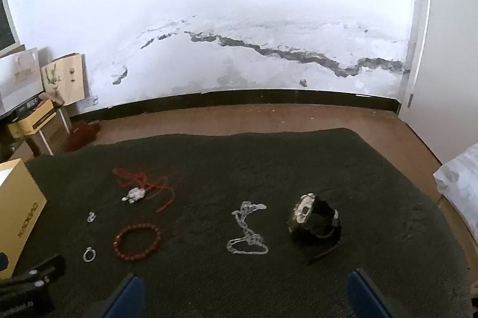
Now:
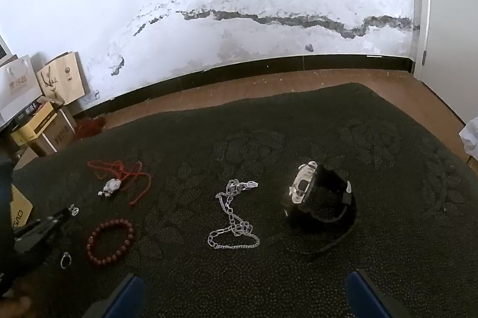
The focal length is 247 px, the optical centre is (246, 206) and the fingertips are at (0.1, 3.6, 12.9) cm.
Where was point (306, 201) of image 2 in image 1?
[306, 221]
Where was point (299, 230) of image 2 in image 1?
[298, 243]
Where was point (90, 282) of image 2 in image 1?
[118, 275]
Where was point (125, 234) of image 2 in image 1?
[153, 236]
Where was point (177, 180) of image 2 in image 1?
[199, 196]
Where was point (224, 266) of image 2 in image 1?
[241, 266]
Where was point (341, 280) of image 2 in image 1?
[332, 282]
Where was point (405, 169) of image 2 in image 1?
[385, 203]
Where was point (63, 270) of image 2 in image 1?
[87, 263]
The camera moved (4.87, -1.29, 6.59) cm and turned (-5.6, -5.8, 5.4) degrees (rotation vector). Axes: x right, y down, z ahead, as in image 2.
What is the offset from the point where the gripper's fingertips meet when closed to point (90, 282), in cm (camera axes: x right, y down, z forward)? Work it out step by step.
Same point in image 1: (118, 275)
Lens distortion: too large to triangulate
Estimated depth ≈ 22.5 cm
Right of the camera ≈ -17.4 cm
Down from the camera ≈ 8.5 cm
Offset = (right, down, depth) - fingertips = (-17.4, 8.5, 22.5) - (0.1, 3.6, 12.9) = (-17.5, 4.9, 9.6) cm
Between the fingers? no
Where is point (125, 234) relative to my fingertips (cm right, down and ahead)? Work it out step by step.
Same point in image 1: (153, 236)
Lens distortion: too large to triangulate
Estimated depth ≈ 25.8 cm
Right of the camera ≈ -13.9 cm
Down from the camera ≈ 3.3 cm
Offset = (right, down, depth) - fingertips = (-13.9, 3.3, 25.8) - (0.1, 3.6, 12.9) = (-14.0, -0.3, 12.9) cm
Between the fingers? no
